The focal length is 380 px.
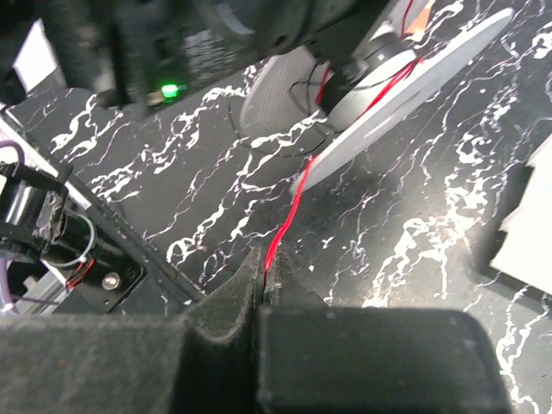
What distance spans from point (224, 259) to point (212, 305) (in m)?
0.348

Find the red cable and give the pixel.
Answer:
(288,222)

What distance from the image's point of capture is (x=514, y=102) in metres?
0.454

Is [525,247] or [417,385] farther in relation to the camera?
[525,247]

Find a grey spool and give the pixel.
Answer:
(439, 65)

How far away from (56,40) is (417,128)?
43.2cm

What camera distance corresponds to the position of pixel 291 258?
418 millimetres

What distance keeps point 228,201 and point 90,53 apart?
359mm

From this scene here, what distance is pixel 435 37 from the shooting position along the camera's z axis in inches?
20.09

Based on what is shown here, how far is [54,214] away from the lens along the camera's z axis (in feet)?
1.192

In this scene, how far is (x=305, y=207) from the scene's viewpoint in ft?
1.440

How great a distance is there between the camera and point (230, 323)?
2.92 inches

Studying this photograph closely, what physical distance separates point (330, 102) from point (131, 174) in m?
0.320

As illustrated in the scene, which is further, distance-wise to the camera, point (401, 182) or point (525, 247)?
point (401, 182)

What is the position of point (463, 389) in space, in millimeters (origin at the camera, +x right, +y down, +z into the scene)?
(15, 15, 29)

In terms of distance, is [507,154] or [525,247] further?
[507,154]

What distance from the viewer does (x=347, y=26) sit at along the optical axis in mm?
165

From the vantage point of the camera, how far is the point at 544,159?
14.36 inches

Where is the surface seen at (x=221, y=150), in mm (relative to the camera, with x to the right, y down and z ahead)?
(-70, -73, 487)
